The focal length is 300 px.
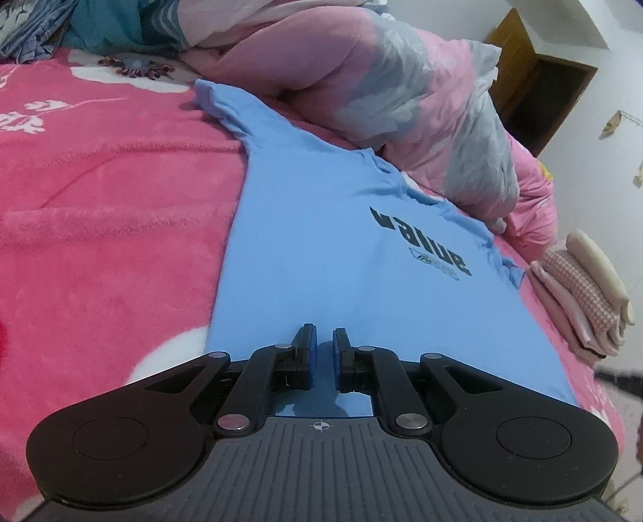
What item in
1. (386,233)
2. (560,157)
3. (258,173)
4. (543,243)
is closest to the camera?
(258,173)

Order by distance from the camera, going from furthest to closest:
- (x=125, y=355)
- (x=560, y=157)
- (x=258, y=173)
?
1. (x=560, y=157)
2. (x=258, y=173)
3. (x=125, y=355)

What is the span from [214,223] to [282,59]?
311 mm

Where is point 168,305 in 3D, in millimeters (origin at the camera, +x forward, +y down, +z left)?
(118, 19, 67)

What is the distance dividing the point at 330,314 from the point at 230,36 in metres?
0.394

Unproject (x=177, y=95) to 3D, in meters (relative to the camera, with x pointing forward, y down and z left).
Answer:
(0.312, -0.215, 0.188)

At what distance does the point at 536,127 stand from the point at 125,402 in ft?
8.907

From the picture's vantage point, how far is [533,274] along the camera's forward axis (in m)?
0.659

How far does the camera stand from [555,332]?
0.485 meters

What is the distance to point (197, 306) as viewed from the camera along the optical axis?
12.6 centimetres

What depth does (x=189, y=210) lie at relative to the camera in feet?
0.549

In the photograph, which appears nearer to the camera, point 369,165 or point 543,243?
point 369,165

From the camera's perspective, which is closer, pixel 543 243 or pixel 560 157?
pixel 543 243

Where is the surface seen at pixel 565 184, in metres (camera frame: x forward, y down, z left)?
(1.443, -0.510, -1.581)

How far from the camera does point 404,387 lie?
0.076 metres

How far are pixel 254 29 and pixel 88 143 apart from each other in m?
0.290

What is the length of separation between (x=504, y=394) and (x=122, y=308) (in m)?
0.137

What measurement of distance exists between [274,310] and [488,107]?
0.697 metres

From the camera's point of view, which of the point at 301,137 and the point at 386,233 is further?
the point at 301,137

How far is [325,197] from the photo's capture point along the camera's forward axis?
11.40 inches

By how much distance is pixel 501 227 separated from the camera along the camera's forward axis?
755mm

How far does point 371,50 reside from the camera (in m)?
0.336

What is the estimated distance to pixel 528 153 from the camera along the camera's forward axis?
2.338 feet
